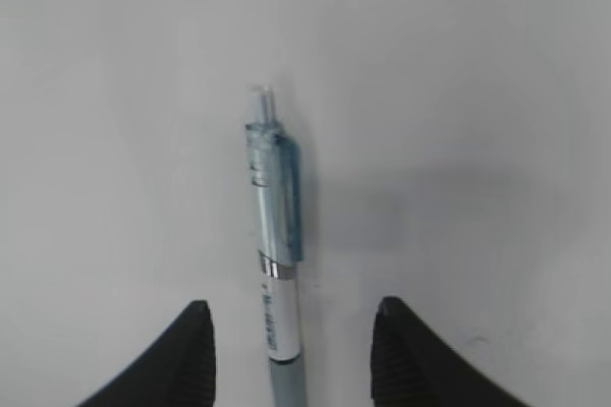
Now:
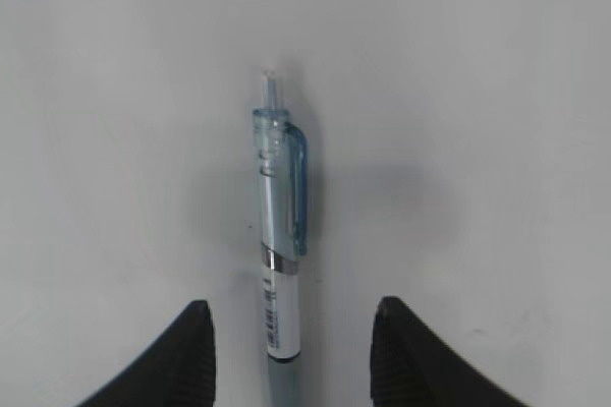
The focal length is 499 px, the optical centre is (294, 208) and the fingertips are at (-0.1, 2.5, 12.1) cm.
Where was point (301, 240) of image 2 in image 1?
[297, 247]
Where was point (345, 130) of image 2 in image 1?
[336, 141]
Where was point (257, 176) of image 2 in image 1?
[250, 186]
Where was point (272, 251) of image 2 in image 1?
[267, 258]
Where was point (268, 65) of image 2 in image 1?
[260, 80]
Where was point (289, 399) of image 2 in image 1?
[288, 399]
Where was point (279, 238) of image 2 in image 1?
[274, 245]
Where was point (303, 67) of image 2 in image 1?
[295, 80]
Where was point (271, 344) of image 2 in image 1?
[270, 346]
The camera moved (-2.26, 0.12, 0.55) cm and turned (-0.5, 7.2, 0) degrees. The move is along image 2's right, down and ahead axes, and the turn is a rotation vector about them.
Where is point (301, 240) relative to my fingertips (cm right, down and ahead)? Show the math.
Same point in image 1: (297, 247)
Lens distortion: small
With the camera's turn undone = (297, 247) rotated by (0.5, -7.2, 0) degrees = (234, 243)
Parallax in x = 234 − 301 = -67 px
Pixels from centre = 234 − 294 = -60 px
Depth = (focal length × move right − pixels from centre × move ahead) ÷ parallax = (499 × (-2.26) − (-60) × 0.55) ÷ (-67) = (-1127.74 − (-33)) ÷ (-67) = -1094.74 ÷ (-67) = 16.3 cm
Right of the camera = (x − centre x) × depth ÷ focal length = (301 − 294) × 16.3 ÷ 499 = 0.2 cm
Down from the camera = (y − centre y) × depth ÷ focal length = (240 − 208) × 16.3 ÷ 499 = 1.0 cm
From the fingertips = (right, down, depth) − fingertips = (0.2, 1.0, 16.3) − (-0.1, 2.5, 12.1) = (0.3, -1.5, 4.2) cm
Is that point where the fingertips would close? no
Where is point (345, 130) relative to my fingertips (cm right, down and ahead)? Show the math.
Same point in image 1: (336, 141)
Lens distortion: small
With the camera's turn undone = (336, 141) rotated by (0.5, -7.2, 0) degrees = (273, 137)
Parallax in x = 273 − 345 = -72 px
Pixels from centre = 273 − 294 = -21 px
Depth = (focal length × move right − pixels from centre × move ahead) ÷ parallax = (499 × (-2.26) − (-21) × 0.55) ÷ (-72) = (-1127.74 − (-11.55)) ÷ (-72) = -1116.19 ÷ (-72) = 15.5 cm
Right of the camera = (x − centre x) × depth ÷ focal length = (345 − 294) × 15.5 ÷ 499 = 1.6 cm
Down from the camera = (y − centre y) × depth ÷ focal length = (130 − 208) × 15.5 ÷ 499 = -2.4 cm
From the fingertips = (right, down, depth) − fingertips = (1.6, -2.4, 15.5) − (-0.1, 2.5, 12.1) = (1.7, -4.9, 3.4) cm
Is that point where the fingertips would close? no
